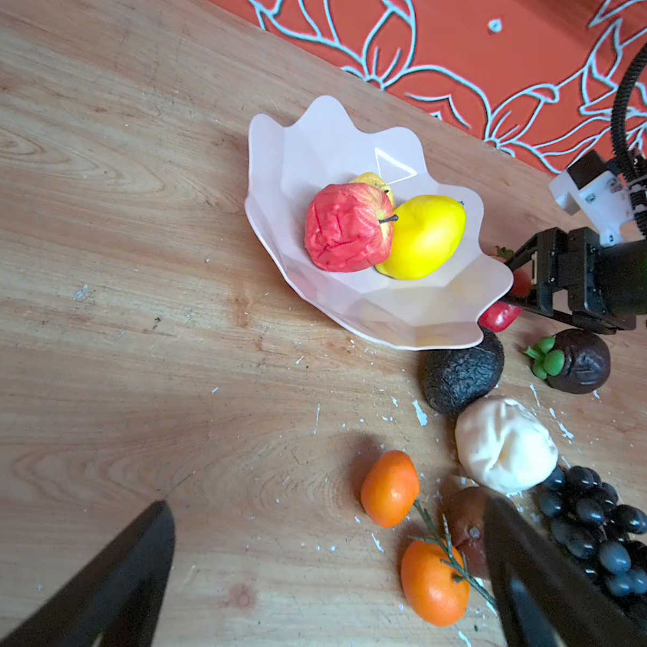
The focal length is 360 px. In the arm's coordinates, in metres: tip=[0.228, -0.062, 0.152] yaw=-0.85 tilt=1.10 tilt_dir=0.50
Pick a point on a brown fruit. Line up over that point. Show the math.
Brown fruit: at (463, 510)
Going straight down, the gripper lands at: (222, 545)
Gap right in the image ≈ 0.149 m
Gap up in the image ≈ 0.020 m
Image right, in the arm's axes = (cos(yaw), sin(yaw)) = (cos(-0.85), sin(-0.85)) = (0.660, -0.751)
Image up, in the arm's axes = (-sin(yaw), cos(yaw)) = (0.751, 0.660)
Move = gap right * image right + gap up * image up = 0.149 * (0.660, -0.751) + 0.020 * (0.751, 0.660) = (0.113, -0.099) m
Goal = tip + move = (0.228, -0.062) + (0.113, -0.099) = (0.341, -0.161) m
Distance to move = sqrt(0.113^2 + (-0.099)^2) = 0.150 m
Lined up before the move (within 0.02 m)? 0.150 >= 0.02, so no
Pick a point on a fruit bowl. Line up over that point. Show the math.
Fruit bowl: at (410, 315)
Going straight down, the gripper lands at: (222, 545)
Gap right in the image ≈ 0.134 m
Gap up in the image ≈ 0.165 m
Image right, in the arm's axes = (cos(yaw), sin(yaw)) = (cos(-0.85), sin(-0.85)) = (0.660, -0.751)
Image up, in the arm's axes = (-sin(yaw), cos(yaw)) = (0.751, 0.660)
Move = gap right * image right + gap up * image up = 0.134 * (0.660, -0.751) + 0.165 * (0.751, 0.660) = (0.212, 0.008) m
Goal = tip + move = (0.228, -0.062) + (0.212, 0.008) = (0.440, -0.054) m
Distance to move = sqrt(0.212^2 + 0.008^2) = 0.212 m
Lined up before the move (within 0.02 m)? 0.212 >= 0.02, so no
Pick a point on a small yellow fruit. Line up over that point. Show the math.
Small yellow fruit: at (431, 217)
Going straight down, the gripper lands at: (222, 545)
Gap right in the image ≈ 0.129 m
Gap up in the image ≈ 0.227 m
Image right, in the arm's axes = (cos(yaw), sin(yaw)) = (cos(-0.85), sin(-0.85)) = (0.660, -0.751)
Image up, in the arm's axes = (-sin(yaw), cos(yaw)) = (0.751, 0.660)
Move = gap right * image right + gap up * image up = 0.129 * (0.660, -0.751) + 0.227 * (0.751, 0.660) = (0.256, 0.053) m
Goal = tip + move = (0.228, -0.062) + (0.256, 0.053) = (0.484, -0.009) m
Distance to move = sqrt(0.256^2 + 0.053^2) = 0.261 m
Lined up before the move (within 0.02 m)? 0.261 >= 0.02, so no
